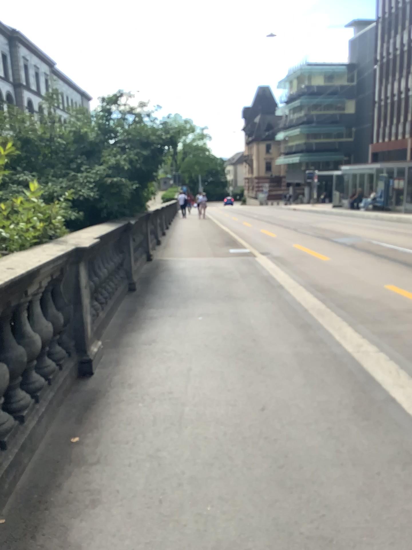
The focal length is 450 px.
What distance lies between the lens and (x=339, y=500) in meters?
2.09

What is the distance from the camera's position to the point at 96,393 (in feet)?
10.7

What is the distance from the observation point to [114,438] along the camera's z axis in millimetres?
2645

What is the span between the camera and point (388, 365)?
3.74 metres

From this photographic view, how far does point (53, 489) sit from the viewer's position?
219 centimetres

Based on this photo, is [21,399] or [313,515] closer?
[313,515]

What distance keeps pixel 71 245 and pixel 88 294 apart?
560 mm

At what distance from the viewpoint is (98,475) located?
7.55 feet

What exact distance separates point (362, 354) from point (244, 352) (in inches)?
40.4

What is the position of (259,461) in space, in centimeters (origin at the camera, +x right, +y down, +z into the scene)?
(29, 102, 240)

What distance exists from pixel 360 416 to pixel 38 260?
2.23 metres

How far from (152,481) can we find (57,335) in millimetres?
1348

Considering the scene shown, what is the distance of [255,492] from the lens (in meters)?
2.15

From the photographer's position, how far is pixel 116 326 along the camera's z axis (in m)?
4.80

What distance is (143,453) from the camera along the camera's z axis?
2.49 metres

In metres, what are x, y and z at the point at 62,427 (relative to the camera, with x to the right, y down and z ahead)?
(-0.88, 0.97, 2.78)

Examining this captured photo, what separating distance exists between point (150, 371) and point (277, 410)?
3.67 feet

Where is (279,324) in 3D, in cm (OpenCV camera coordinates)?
(77, 58, 472)

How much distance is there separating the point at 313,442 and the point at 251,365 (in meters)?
1.17
